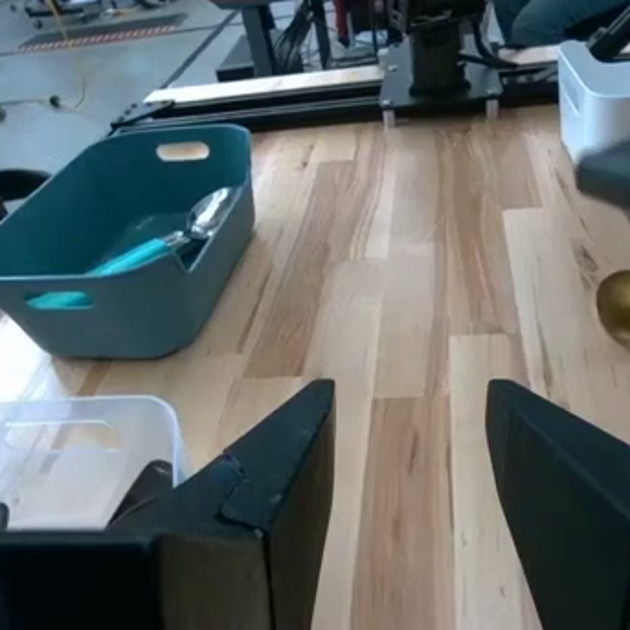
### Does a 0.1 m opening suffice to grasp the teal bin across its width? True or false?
False.

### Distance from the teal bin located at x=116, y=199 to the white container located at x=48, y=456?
They're about 0.248 m apart.

